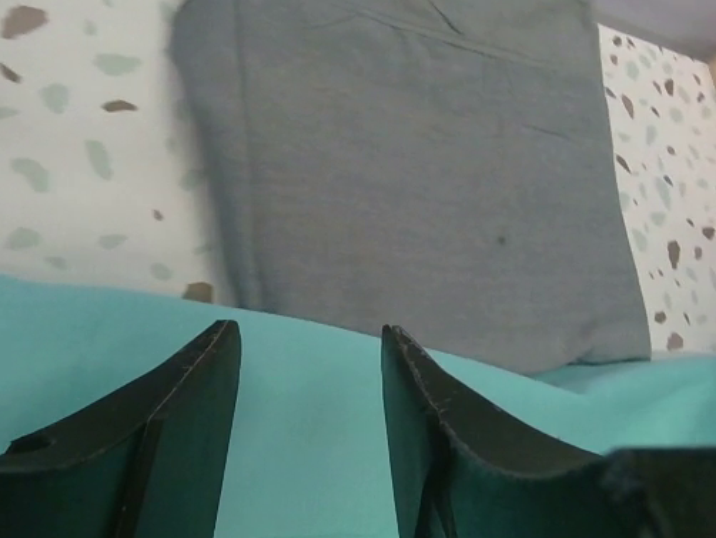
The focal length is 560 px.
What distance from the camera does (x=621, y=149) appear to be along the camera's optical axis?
43.0cm

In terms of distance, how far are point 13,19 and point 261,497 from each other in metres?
0.229

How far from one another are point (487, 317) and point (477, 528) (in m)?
0.246

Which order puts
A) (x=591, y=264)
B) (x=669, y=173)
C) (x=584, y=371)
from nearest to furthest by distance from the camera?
(x=584, y=371)
(x=591, y=264)
(x=669, y=173)

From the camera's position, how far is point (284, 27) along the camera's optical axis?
26.3 cm

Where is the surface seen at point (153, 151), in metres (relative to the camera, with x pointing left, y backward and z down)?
(0.094, -0.250, -0.054)

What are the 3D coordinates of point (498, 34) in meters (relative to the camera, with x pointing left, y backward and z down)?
(-0.088, -0.346, -0.147)

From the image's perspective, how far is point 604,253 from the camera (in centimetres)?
35.8

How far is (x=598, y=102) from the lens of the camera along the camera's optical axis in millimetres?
389

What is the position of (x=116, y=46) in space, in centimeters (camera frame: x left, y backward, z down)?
(11.4, -25.2, -10.4)

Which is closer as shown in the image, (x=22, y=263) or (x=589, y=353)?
(x=22, y=263)

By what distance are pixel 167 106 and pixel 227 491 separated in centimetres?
17.4

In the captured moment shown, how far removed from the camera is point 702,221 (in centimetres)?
45.9

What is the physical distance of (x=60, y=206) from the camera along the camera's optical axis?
0.225m

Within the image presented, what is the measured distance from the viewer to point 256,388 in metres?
0.217

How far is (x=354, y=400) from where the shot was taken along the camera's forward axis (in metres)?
0.237

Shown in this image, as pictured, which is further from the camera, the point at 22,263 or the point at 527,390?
the point at 527,390

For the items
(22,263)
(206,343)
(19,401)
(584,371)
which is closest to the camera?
(206,343)

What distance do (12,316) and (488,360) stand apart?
0.211 m

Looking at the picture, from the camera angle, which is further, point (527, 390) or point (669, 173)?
point (669, 173)

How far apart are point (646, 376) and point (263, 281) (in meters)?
0.243

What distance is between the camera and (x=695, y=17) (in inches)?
20.03

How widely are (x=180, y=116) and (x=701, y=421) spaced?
374 millimetres
